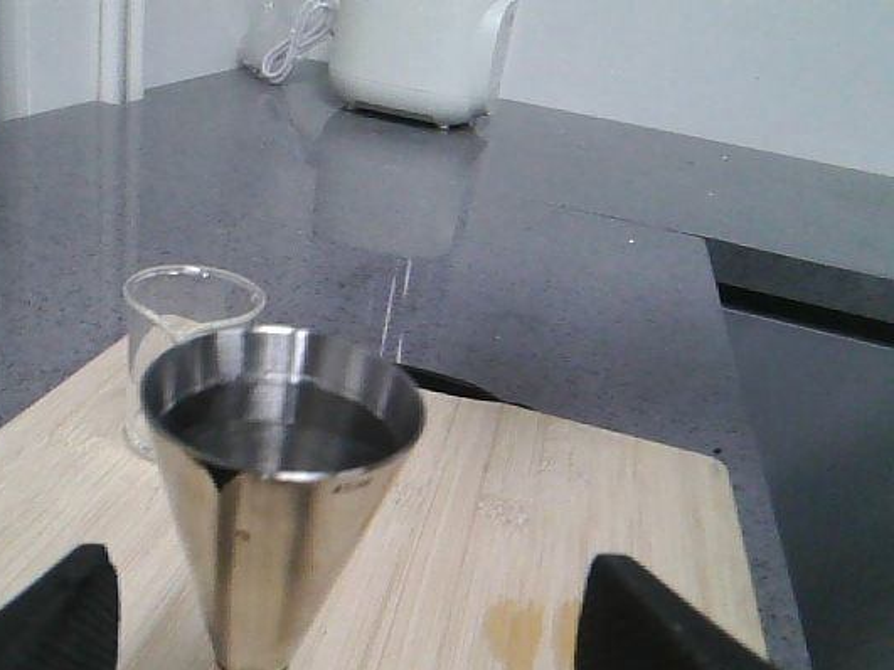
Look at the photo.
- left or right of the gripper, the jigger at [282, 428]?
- Left
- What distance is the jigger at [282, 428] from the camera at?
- About 0.16 m
